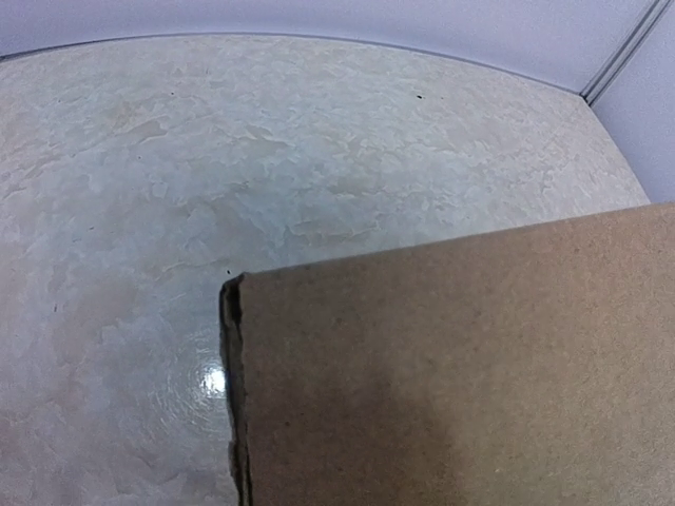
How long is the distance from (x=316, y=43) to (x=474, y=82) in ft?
0.794

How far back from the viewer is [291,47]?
1.430 ft

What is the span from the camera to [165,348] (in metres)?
0.234

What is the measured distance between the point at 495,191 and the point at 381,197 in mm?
144

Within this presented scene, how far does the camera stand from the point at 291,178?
1.079 ft

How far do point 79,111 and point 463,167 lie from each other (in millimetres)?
430

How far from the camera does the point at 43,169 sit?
0.893ft

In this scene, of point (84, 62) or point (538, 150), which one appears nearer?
point (84, 62)

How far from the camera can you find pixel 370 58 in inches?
18.19

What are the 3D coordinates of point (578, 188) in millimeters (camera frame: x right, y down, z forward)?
(336, -92, 444)

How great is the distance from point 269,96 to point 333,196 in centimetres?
14.8

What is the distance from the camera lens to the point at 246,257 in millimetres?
282

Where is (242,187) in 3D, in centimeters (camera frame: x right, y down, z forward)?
(-8.4, -5.8, 31.3)

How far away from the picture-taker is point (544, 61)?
584 mm

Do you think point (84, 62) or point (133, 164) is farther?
point (84, 62)

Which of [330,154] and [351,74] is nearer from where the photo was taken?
[330,154]

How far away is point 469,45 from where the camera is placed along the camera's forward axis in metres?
0.548
